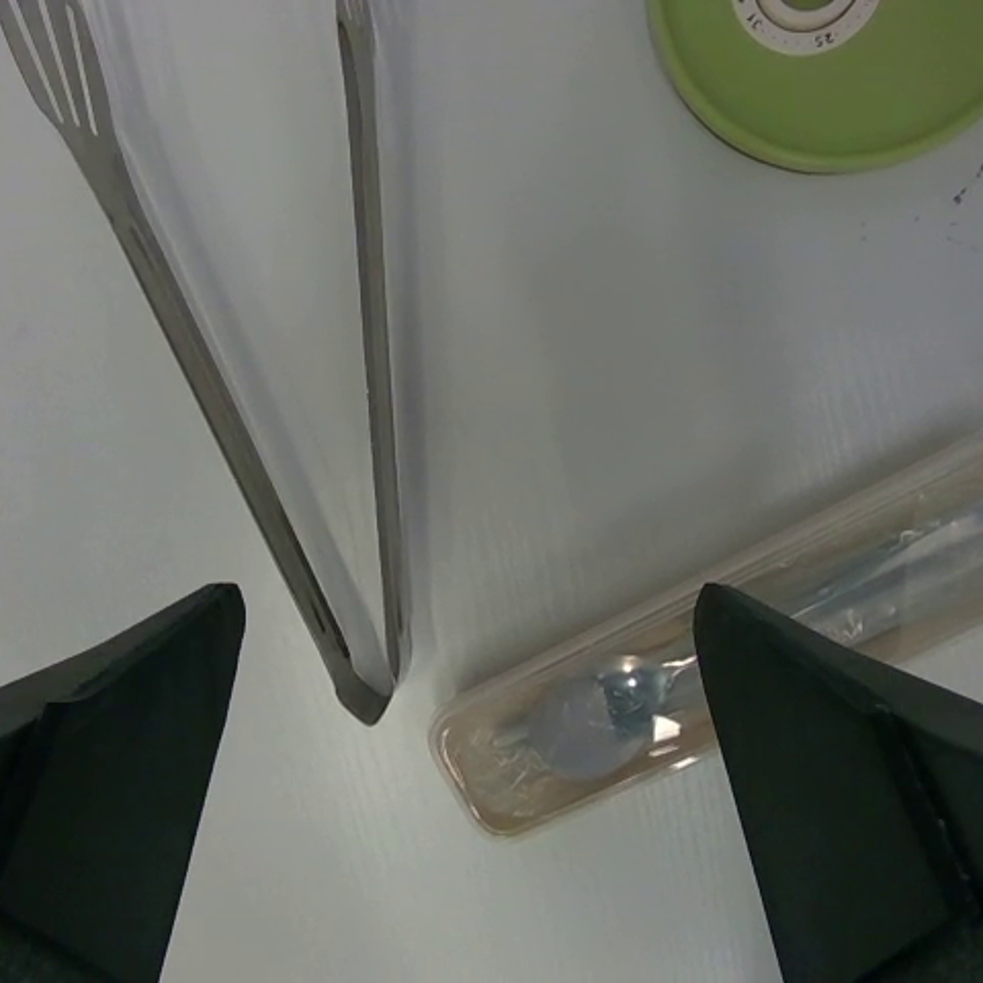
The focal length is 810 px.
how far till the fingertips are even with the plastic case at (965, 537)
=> about 65 mm
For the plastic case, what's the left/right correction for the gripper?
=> 151 mm right
